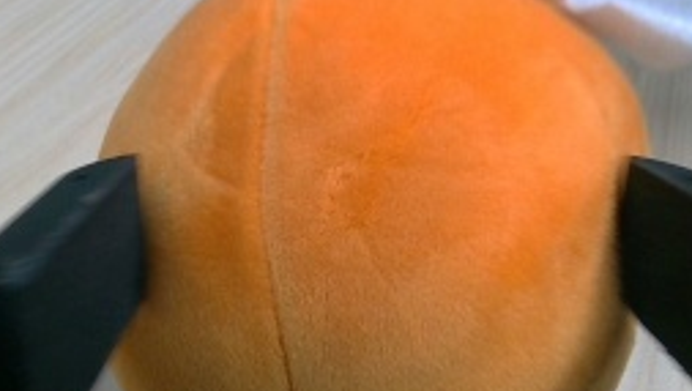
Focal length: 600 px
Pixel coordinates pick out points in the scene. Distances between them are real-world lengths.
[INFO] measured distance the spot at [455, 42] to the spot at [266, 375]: 5.6 cm
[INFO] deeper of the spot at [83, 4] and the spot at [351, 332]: the spot at [83, 4]
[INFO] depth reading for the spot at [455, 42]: 9.0 cm
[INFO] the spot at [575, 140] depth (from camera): 9.2 cm
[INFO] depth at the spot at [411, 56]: 8.8 cm
